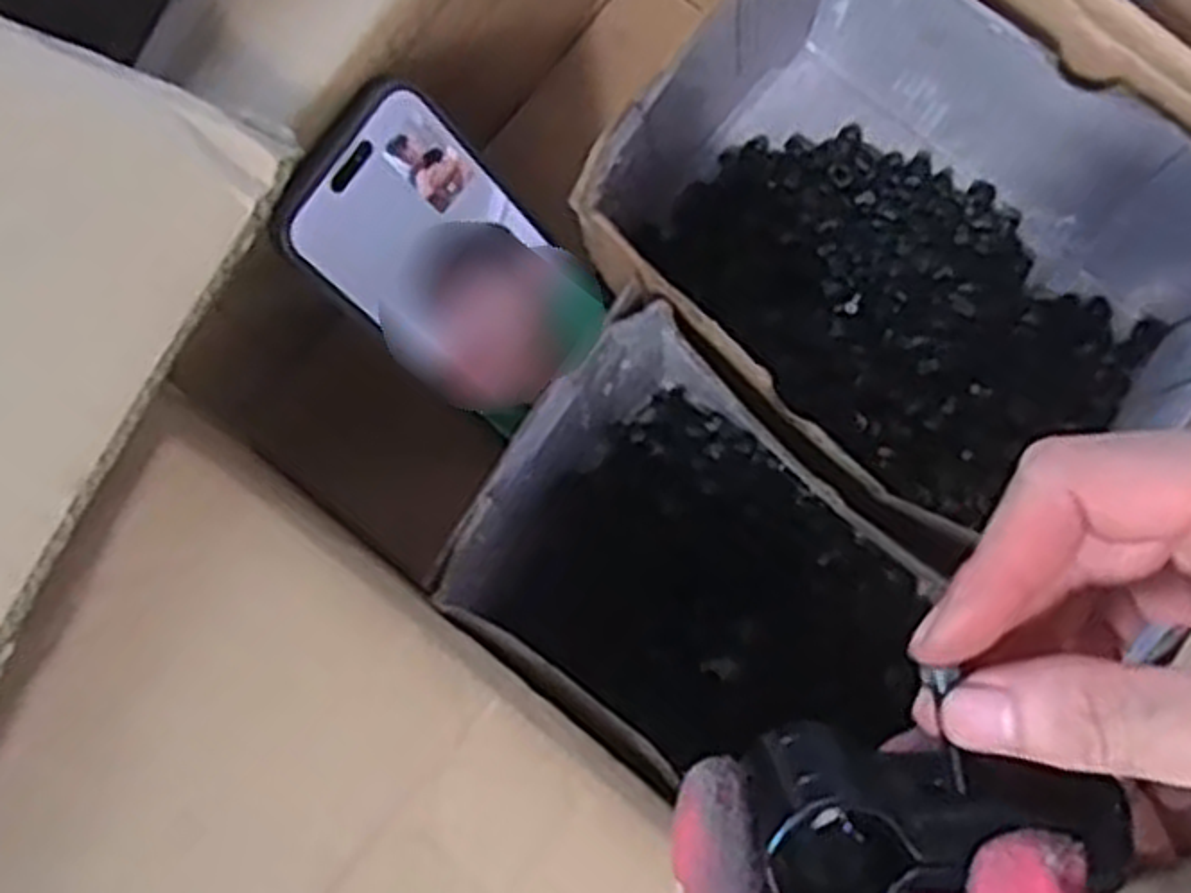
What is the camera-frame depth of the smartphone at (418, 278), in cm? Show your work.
Edges: (326, 132), (571, 368)
Real span across the view ≈ 12.0 cm
Apparent span = √((571 − 326)² + (368 − 132)²) = 340 px
Focal length ≈ 1240 px
Distance from the camera = focal length × real span / apparent span = 1240 × 12.0 / 340 = 43.8 cm
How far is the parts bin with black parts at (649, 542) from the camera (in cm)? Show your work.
Edges: (550, 385), (897, 731)
Real span across the view ≈ 17.4 cm
Apparent span = √((897 − 550)² + (731 − 385)²) = 490 px
Distance from the camera = focal length × real span / apparent span = 1240 × 17.4 / 490 = 44.0 cm
